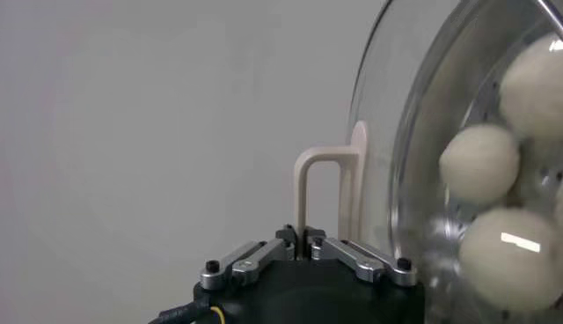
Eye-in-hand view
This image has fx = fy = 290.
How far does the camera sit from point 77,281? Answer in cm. 51.3cm.
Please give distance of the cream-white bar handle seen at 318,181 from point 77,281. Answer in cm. 46.6cm.
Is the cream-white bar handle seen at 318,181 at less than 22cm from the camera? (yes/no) No.
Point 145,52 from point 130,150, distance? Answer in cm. 16.7cm.
